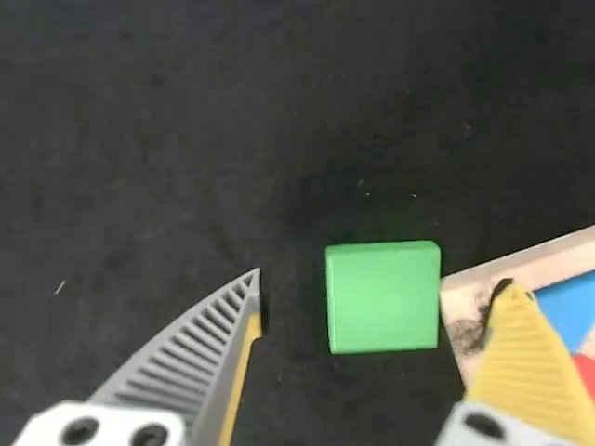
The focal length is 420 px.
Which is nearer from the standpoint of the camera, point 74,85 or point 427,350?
point 74,85

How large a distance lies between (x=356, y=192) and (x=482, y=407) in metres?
0.071

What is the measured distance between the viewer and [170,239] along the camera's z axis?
135 millimetres

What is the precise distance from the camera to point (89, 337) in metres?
0.144

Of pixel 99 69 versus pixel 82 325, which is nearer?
pixel 99 69

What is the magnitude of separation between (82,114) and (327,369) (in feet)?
0.372

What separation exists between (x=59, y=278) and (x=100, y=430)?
8.4cm

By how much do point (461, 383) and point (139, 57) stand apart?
0.149 metres

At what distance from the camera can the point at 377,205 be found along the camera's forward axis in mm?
132

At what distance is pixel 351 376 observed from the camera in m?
0.147

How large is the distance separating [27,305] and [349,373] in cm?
11.1

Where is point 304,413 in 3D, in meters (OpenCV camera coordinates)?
(0.006, 0.070, 0.152)

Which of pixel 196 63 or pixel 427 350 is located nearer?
pixel 196 63

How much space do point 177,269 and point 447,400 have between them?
4.12 inches

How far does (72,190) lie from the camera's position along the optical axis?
13.1 cm

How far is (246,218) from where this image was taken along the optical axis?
0.436ft

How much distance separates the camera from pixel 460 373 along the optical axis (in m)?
0.148

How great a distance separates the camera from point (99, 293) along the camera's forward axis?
0.459 ft

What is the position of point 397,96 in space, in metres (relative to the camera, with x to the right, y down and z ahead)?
(0.032, -0.036, 0.124)

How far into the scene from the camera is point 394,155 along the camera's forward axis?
0.420 feet

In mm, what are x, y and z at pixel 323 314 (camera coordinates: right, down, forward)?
(12, 32, 141)
